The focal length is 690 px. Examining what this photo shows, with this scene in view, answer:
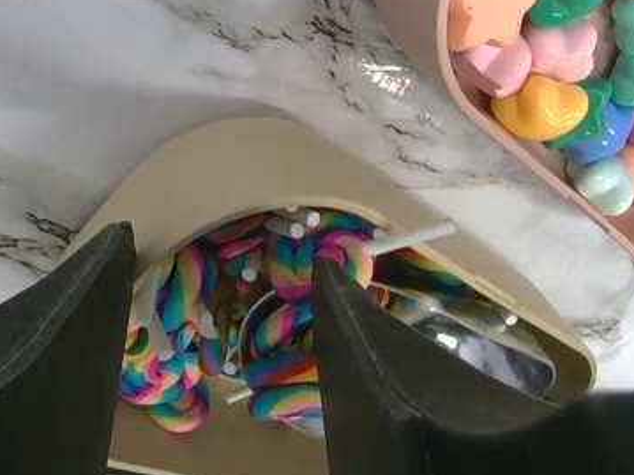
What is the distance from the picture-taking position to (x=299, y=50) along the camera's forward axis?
175 mm

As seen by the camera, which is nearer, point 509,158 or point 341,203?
point 341,203

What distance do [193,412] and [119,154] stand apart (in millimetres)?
82

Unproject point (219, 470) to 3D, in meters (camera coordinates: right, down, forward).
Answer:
(-0.031, 0.072, 0.219)

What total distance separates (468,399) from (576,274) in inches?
9.04

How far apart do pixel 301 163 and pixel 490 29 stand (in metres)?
0.052

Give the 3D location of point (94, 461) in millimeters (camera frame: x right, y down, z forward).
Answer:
(-39, 39, 119)

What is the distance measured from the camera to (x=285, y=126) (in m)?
0.182

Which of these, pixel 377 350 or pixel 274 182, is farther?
pixel 274 182

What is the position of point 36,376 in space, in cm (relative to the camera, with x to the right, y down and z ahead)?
(-3.5, 1.8, 8.5)

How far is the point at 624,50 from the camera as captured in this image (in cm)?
19.6

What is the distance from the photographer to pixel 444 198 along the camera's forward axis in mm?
232

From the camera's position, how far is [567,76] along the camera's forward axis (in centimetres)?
18.7

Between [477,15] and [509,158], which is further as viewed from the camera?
[509,158]

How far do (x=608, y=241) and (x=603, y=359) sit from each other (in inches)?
3.51

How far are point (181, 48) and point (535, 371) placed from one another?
0.487 feet

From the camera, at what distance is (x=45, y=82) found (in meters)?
0.156

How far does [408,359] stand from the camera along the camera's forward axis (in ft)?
0.304

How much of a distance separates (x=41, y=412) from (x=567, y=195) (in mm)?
139

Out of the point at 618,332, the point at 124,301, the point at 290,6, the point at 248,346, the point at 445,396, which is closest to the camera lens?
the point at 445,396

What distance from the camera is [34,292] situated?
0.106m

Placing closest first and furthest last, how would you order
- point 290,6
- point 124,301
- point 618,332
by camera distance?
1. point 124,301
2. point 290,6
3. point 618,332

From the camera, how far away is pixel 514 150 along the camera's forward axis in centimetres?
16.2
